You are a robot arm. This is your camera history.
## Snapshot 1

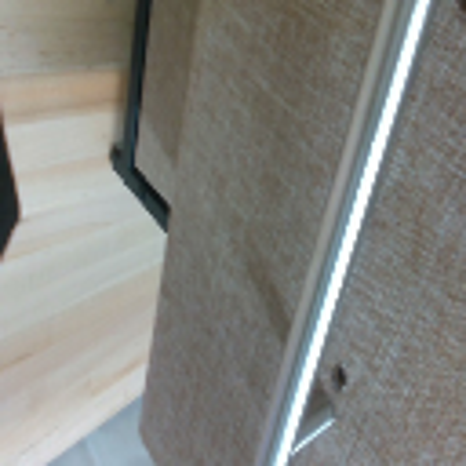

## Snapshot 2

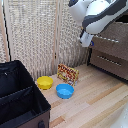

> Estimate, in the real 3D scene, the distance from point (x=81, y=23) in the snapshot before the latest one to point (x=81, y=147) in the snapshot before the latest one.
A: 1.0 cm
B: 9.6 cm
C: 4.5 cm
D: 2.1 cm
B
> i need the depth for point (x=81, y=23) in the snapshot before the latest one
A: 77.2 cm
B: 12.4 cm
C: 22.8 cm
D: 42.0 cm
D
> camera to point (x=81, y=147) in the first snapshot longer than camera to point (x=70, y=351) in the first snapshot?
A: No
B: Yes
A
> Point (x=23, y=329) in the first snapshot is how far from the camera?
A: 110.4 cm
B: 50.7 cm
B
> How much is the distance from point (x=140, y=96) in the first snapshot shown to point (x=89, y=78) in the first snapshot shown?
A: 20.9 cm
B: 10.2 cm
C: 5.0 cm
C
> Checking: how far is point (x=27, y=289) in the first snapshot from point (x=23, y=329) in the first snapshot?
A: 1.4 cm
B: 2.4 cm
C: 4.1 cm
C
